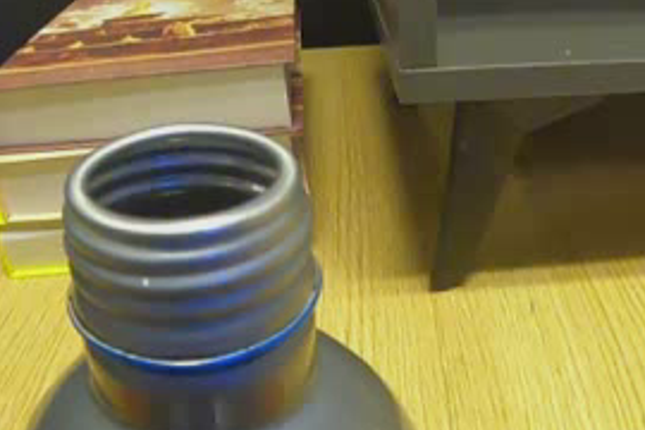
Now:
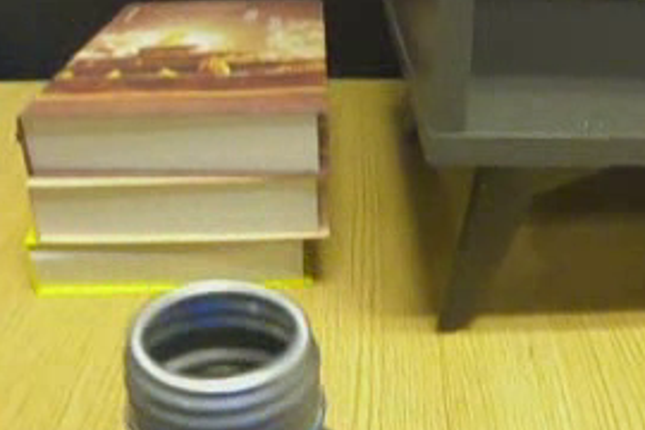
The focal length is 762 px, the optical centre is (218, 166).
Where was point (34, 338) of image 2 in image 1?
[7, 322]
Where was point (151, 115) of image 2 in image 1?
[113, 81]
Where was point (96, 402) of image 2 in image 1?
hidden
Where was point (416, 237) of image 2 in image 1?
[402, 196]
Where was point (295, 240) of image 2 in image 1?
hidden
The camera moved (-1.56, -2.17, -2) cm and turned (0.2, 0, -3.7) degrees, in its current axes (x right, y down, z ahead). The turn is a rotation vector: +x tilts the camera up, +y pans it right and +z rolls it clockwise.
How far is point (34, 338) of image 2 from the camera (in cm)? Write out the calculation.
Same point in image 1: (7, 322)
Lens distortion: too large to triangulate
Depth by eye: about 44.1 cm
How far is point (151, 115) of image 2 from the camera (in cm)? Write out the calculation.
Same point in image 1: (113, 81)
Lens distortion: too large to triangulate
Depth by eye: about 42.6 cm
